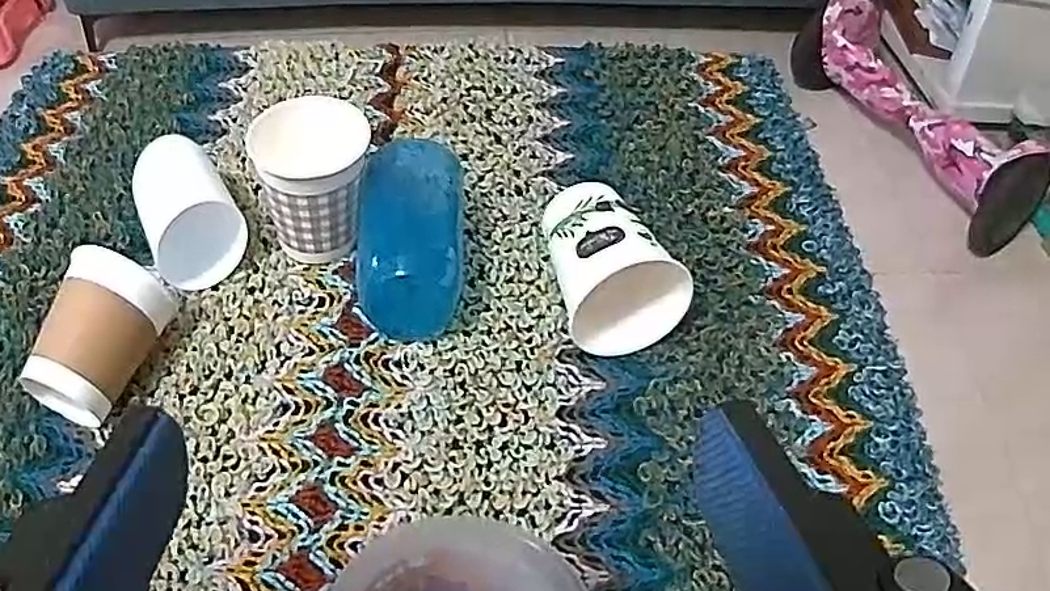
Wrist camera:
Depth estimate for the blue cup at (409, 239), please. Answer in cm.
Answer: 42.9
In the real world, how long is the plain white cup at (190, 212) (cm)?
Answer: 10.0
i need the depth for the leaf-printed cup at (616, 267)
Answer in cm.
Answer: 40.5
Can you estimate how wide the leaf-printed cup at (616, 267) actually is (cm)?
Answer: 6.1
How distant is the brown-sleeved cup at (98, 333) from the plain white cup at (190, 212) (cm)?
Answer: 8.9
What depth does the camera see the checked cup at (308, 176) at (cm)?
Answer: 43.6
